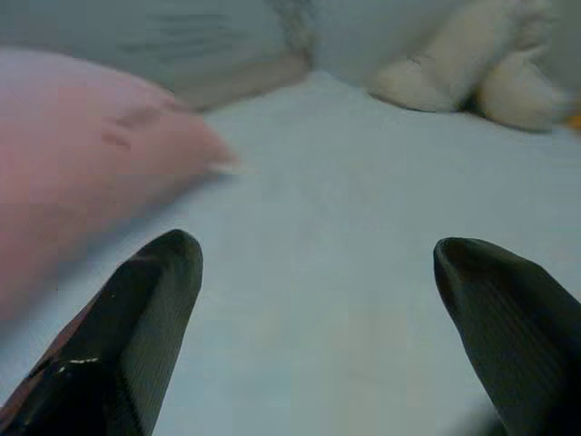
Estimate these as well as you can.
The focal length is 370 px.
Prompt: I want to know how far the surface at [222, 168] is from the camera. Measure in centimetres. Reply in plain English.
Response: Estimated at 54.5 cm.

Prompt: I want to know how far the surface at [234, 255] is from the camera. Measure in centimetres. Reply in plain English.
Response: Estimated at 37.9 cm.

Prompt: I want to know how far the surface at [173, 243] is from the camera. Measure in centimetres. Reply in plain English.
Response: Estimated at 9.0 cm.

